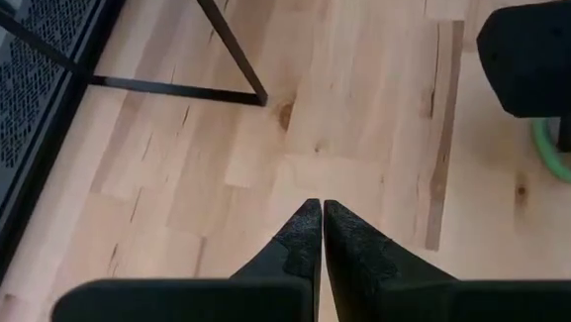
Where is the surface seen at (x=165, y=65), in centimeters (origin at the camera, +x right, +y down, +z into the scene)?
(-12.2, -9.7, 32.7)

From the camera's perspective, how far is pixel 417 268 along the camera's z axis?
61 millimetres

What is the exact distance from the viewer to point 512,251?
215 mm

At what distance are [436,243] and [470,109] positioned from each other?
109 millimetres

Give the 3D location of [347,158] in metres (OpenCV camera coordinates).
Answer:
(0.051, -0.002, 0.259)

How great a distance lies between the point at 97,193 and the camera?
0.989 ft

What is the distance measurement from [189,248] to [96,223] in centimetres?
9.6

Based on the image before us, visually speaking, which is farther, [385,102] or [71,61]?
[71,61]

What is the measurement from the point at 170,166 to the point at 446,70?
0.253 meters

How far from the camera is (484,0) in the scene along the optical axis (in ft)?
0.891

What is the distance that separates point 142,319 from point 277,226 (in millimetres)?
222

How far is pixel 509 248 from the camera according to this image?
216 mm

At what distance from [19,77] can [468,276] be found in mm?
748

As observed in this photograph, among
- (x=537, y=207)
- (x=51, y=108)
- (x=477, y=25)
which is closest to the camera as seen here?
(x=537, y=207)

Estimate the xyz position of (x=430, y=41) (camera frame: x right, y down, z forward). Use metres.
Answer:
(0.126, -0.104, 0.271)

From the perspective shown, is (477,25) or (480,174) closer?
(480,174)

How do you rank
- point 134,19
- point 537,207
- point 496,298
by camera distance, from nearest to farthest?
point 496,298, point 537,207, point 134,19

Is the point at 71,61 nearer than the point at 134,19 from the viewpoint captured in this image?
Yes

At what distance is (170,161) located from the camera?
0.965 ft

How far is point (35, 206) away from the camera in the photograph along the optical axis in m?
0.312

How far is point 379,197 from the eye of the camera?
24.5cm

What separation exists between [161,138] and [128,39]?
13.2cm

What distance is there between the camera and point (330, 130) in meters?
0.269
